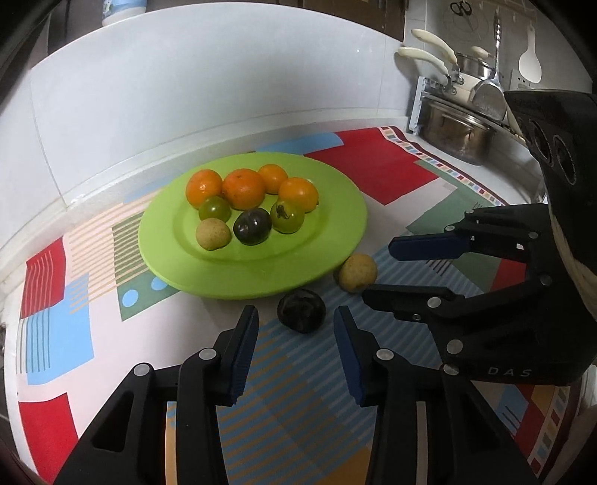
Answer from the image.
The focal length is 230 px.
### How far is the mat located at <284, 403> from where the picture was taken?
about 10.8cm

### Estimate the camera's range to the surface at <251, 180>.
about 20.1cm

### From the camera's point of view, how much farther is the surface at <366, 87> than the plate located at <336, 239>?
about 17.6cm

